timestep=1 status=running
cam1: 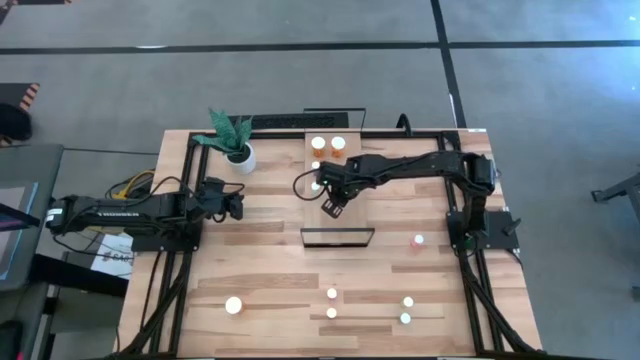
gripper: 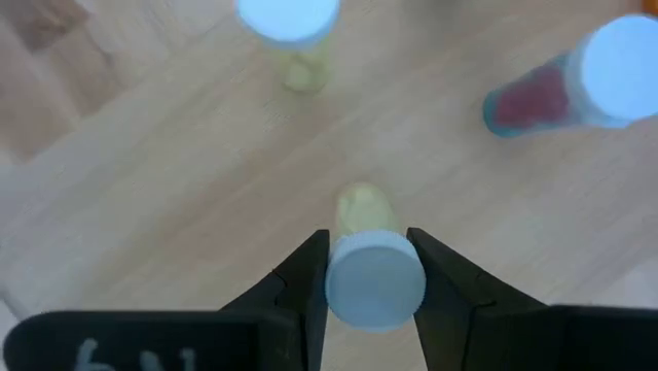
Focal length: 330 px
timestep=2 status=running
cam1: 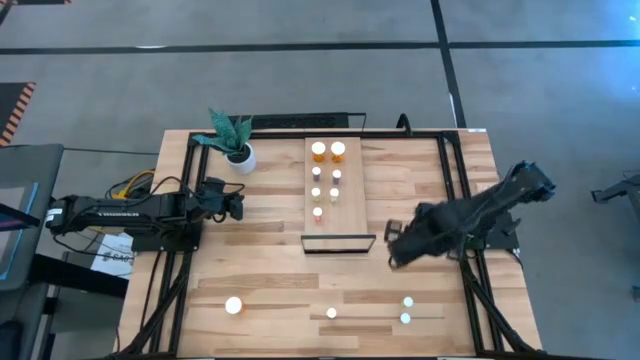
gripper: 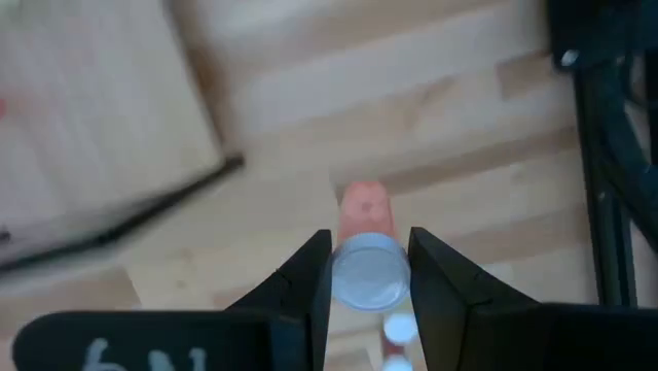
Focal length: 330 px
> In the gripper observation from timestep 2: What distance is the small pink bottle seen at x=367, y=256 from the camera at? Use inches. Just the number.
3.7
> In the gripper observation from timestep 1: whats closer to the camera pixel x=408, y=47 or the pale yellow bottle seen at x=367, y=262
pale yellow bottle seen at x=367, y=262
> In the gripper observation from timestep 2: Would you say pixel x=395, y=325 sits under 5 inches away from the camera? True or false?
False.
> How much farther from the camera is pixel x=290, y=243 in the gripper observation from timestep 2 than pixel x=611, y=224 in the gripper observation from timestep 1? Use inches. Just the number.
6.7
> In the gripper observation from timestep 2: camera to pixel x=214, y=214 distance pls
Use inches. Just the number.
12.3
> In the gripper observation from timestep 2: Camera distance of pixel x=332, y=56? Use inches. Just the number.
10.9
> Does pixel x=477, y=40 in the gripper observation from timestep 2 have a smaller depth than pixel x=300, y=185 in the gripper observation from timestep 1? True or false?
False.
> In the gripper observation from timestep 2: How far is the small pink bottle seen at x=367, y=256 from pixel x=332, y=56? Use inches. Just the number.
8.8
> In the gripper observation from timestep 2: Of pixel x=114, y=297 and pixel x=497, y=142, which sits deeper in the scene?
pixel x=114, y=297
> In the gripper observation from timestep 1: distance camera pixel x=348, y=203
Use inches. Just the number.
5.6
